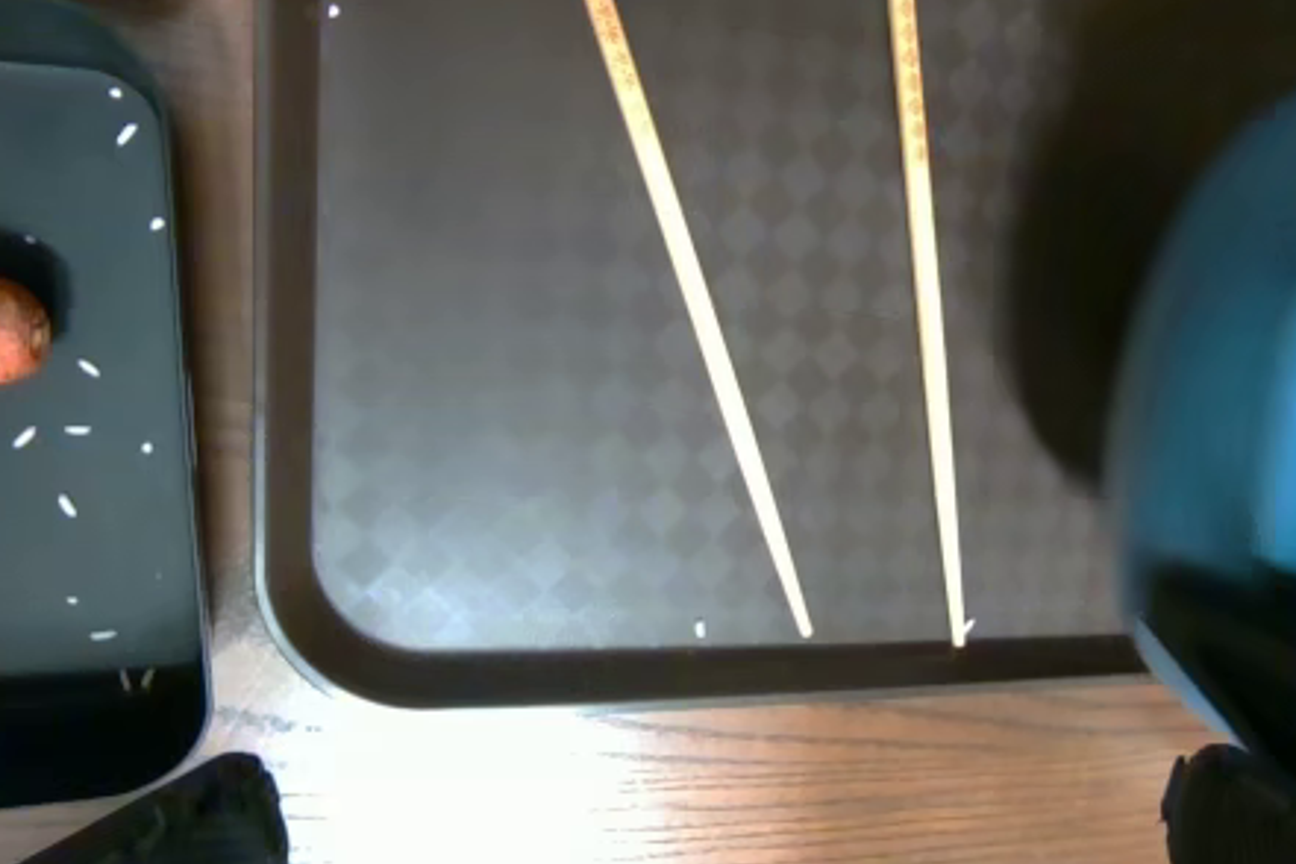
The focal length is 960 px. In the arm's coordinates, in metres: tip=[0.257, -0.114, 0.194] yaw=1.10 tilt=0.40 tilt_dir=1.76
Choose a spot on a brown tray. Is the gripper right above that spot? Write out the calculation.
Brown tray: pixel (506, 533)
Spot straight below the gripper: (498, 438)
Error right in the image ~ 0.001 m
Error up in the image ~ -0.029 m
Image right, in the arm's axes = (cos(yaw), sin(yaw)) = (cos(1.10), sin(1.10)) = (0.454, 0.891)
Image up, in the arm's axes = (-sin(yaw), cos(yaw)) = (-0.891, 0.454)
Move = error right * image right + error up * image up = 0.001 * (0.454, 0.891) + (-0.029) * (-0.891, 0.454) = (0.026, -0.012) m
Goal = tip + move = (0.257, -0.114) + (0.026, -0.012) = (0.283, -0.126) m
Length of the move = sqrt(0.026**2 + (-0.012)**2) = 0.029 m
Lined up (within 0.02 m)? 0.029 >= 0.02, so no
